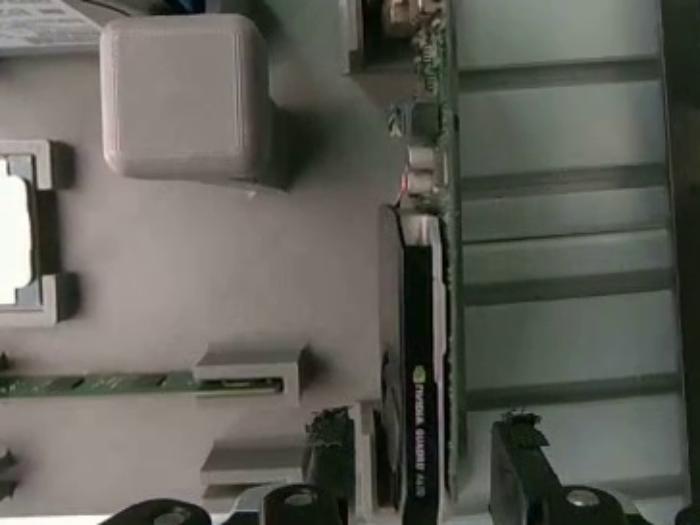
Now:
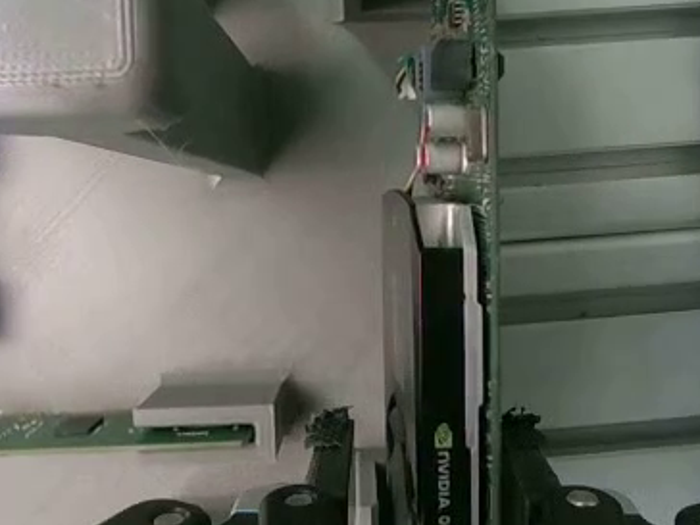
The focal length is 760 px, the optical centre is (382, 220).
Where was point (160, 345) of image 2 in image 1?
[208, 320]
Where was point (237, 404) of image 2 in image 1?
[269, 363]
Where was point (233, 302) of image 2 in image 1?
[264, 288]
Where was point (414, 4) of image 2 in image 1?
[402, 62]
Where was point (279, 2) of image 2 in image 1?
[300, 58]
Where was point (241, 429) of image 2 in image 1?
[273, 381]
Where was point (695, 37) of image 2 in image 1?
[618, 83]
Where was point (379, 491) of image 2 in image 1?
[376, 428]
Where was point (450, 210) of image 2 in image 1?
[425, 220]
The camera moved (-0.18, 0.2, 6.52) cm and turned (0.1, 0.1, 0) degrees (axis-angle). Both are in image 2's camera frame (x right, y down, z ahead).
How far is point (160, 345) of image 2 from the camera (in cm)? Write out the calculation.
Same point in image 1: (208, 320)
Lens distortion: small
Corrected for the turn = (208, 320) rotated by (-0.1, -0.1, 0) degrees = (207, 321)
Shift in x = 207 - 160 = 47 px
Pixels from centre = 207 - 382 = -175 px
Depth = (focal length * move right - pixels from centre * move ahead) / shift = (760 * (-0.18) - (-175) * 6.52) / 47 = (-136.8 - (-1141)) / 47 = 1004.2 / 47 = 21.4 cm
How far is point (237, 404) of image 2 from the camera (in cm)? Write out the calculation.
Same point in image 1: (269, 363)
Lens distortion: small
Corrected for the turn = (269, 363) rotated by (-0.1, -0.1, 0) degrees = (268, 364)
Shift in y = 364 - 404 = -40 px
Pixels from centre = 364 - 220 = 144 px
Depth = (focal length * move down - pixels from centre * move ahead) / shift = (760 * 0.2 - 144 * 6.52) / (-40) = (152 - 938.88) / (-40) = -786.88 / (-40) = 19.7 cm
